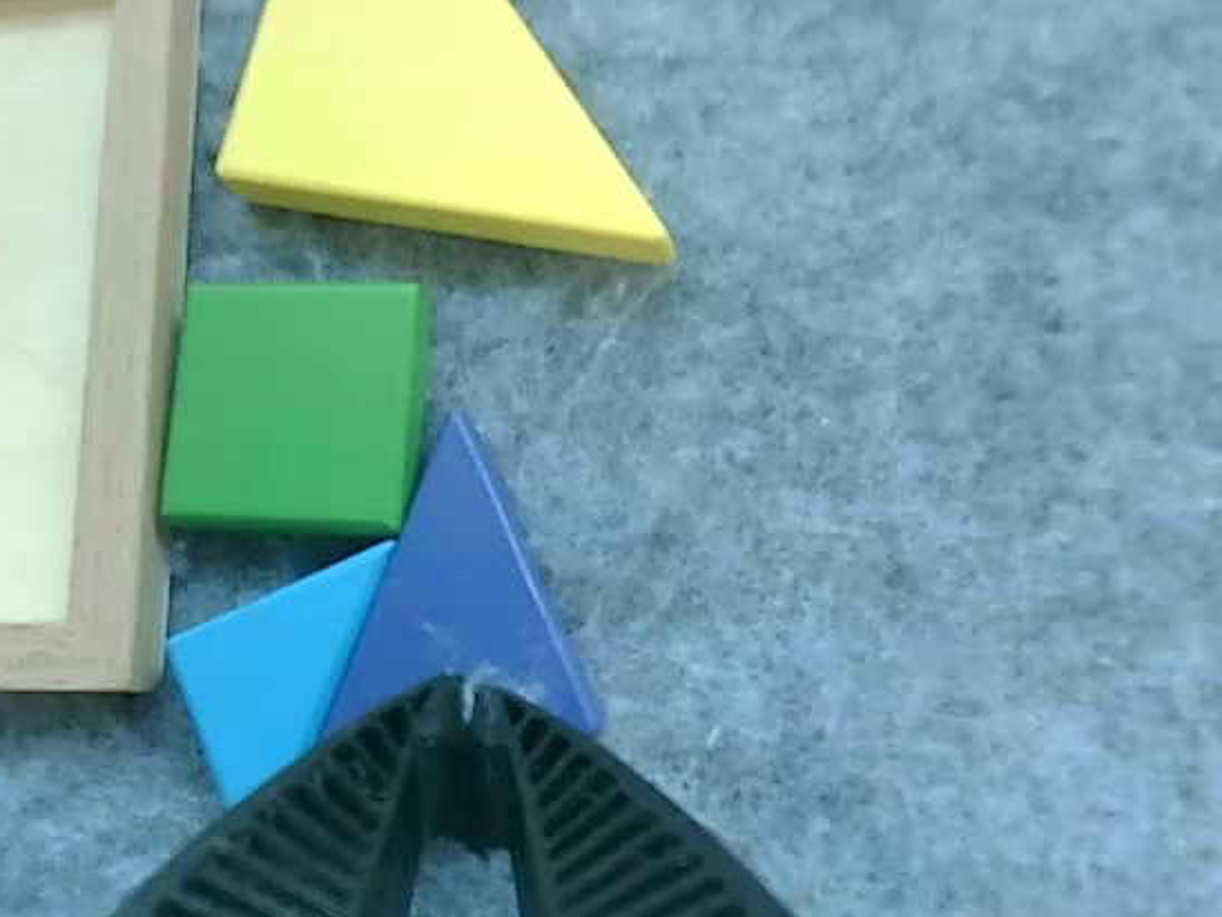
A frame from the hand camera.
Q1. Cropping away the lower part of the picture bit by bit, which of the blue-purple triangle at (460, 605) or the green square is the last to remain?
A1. The green square.

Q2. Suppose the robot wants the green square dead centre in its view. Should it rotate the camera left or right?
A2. Left.

